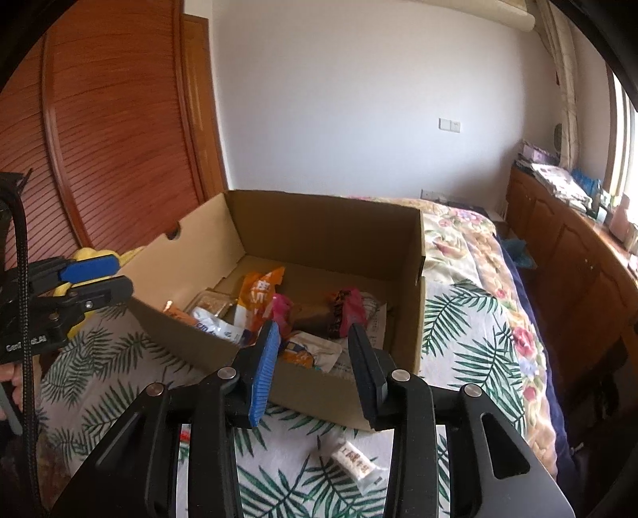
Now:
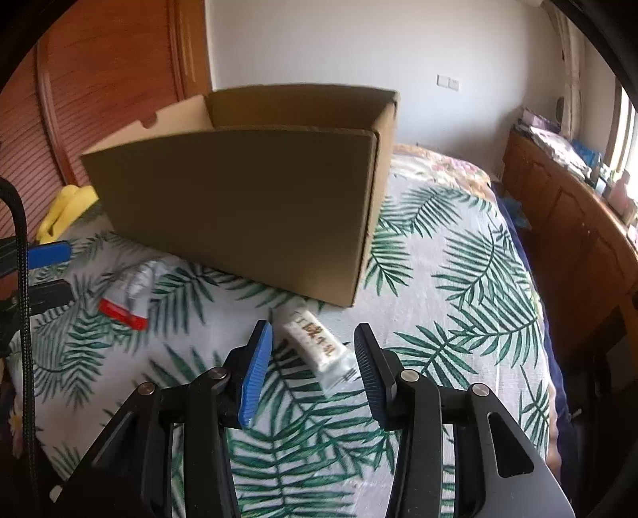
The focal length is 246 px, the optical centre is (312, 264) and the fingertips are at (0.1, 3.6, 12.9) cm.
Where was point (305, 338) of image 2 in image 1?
[348, 463]
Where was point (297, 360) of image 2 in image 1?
[340, 472]
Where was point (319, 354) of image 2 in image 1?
[358, 472]
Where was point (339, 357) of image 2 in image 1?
[371, 471]
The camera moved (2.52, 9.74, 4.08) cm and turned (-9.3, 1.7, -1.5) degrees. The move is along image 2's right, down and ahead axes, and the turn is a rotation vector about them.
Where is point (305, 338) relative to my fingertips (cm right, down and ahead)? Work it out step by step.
Same point in image 1: (348, 463)
Lens distortion: too large to triangulate
Depth by eye ≈ 14.2 cm
Right of the camera = (x − centre x) × depth ÷ focal length = (305 − 312) × 14.2 ÷ 246 = -0.4 cm
Down from the camera = (y − centre y) × depth ÷ focal length = (338 − 264) × 14.2 ÷ 246 = 4.3 cm
Offset = (right, down, depth) − fingertips = (-0.4, 4.3, 14.2) − (0.1, 3.6, 12.9) = (-0.5, 0.7, 1.3) cm
Is that point where the fingertips would close? maybe
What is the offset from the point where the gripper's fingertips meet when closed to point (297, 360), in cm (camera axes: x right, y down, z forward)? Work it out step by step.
Same point in image 1: (340, 472)
Lens distortion: too large to triangulate
Depth by eye ≈ 14.7 cm
Right of the camera ≈ -1.0 cm
Down from the camera ≈ 6.0 cm
Offset = (right, down, depth) − fingertips = (-1.0, 6.0, 14.7) − (0.1, 3.6, 12.9) = (-1.1, 2.4, 1.8) cm
Is that point where the fingertips would close? no
